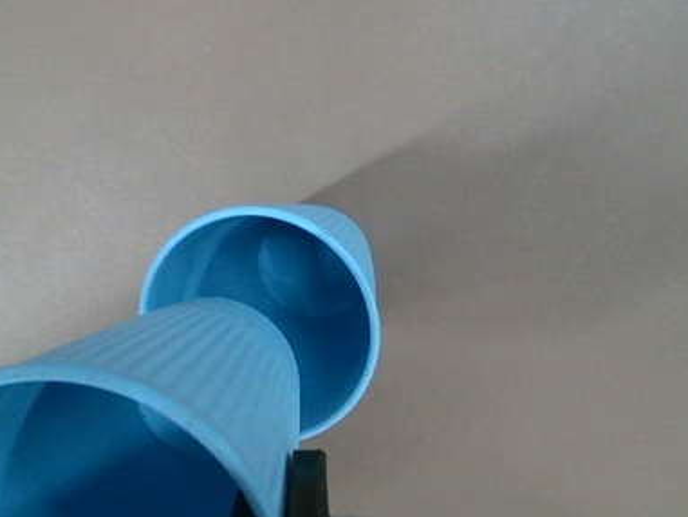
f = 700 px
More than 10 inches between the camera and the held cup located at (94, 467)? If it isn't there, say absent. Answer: no
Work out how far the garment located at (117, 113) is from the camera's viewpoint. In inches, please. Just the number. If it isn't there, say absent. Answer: absent
